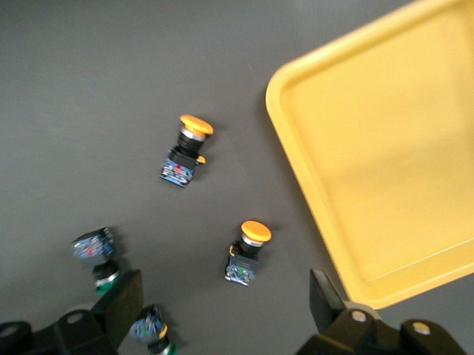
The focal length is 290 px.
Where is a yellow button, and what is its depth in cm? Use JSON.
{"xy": [257, 232], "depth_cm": 33.3}
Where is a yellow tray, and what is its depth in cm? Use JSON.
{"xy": [371, 111], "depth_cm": 33.3}
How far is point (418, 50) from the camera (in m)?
0.318
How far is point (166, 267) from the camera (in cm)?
37.9
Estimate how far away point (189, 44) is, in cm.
31.3
